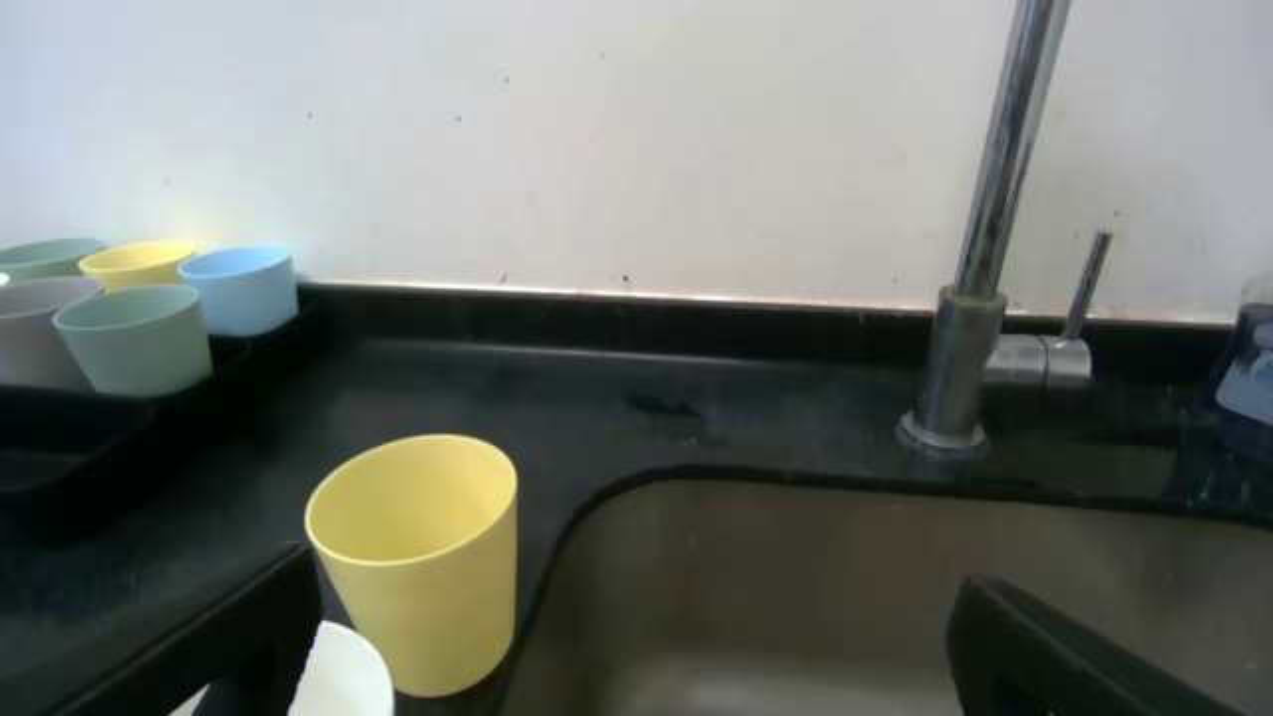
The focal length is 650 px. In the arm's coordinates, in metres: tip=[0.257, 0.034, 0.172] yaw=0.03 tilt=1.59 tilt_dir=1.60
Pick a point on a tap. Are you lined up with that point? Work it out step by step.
Tap: pixel (995, 219)
Going straight down, the gripper lands: below the image
Offset right in the image: about 0.196 m
Offset up in the image: about 0.294 m
Image right, in the arm's axes = (cos(yaw), sin(yaw)) = (cos(0.03), sin(0.03)) = (1.000, 0.030)
Image up, in the arm's axes = (-sin(yaw), cos(yaw)) = (-0.030, 1.000)
Move = offset right * image right + offset up * image up = 0.196 * (1.000, 0.030) + 0.294 * (-0.030, 1.000) = (0.187, 0.300) m
Target = tip + move = (0.257, 0.034) + (0.187, 0.300) = (0.444, 0.334) m
Length of the move = sqrt(0.187^2 + 0.300^2) = 0.354 m
Lined up (within 0.02 m)? 0.354 >= 0.02, so no
